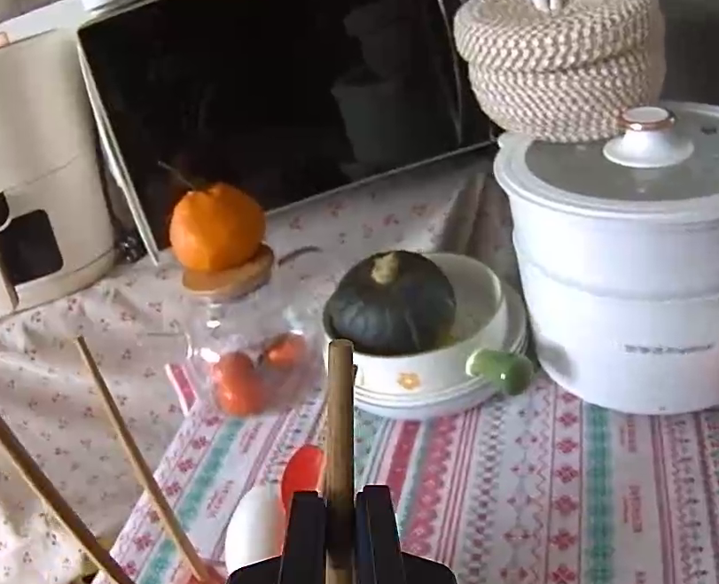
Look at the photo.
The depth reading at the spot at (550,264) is 0.446 m.
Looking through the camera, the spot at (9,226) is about 0.635 m away.
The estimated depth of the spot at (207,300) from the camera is 0.547 m.
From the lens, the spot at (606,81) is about 0.433 m away.
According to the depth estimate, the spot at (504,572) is 0.383 m from the camera.
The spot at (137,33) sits 0.547 m from the camera.
